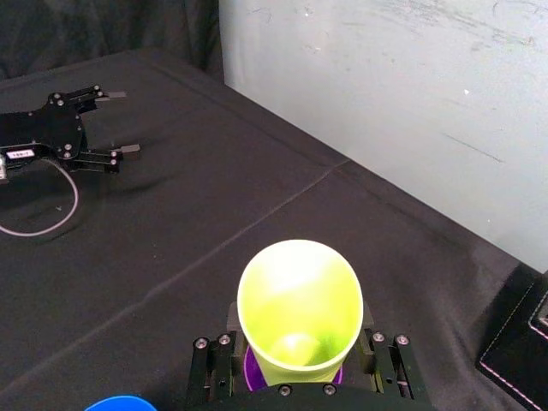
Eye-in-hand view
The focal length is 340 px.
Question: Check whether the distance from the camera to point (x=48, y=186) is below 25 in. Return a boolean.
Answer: True

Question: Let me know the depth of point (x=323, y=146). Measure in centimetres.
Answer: 52.8 cm.

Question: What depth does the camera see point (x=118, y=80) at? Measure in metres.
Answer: 0.655 m.

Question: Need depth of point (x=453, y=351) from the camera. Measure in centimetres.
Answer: 30.9 cm.

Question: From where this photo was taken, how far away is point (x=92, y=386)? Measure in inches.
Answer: 10.9 in.

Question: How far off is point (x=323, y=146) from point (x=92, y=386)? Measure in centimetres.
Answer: 41.7 cm.

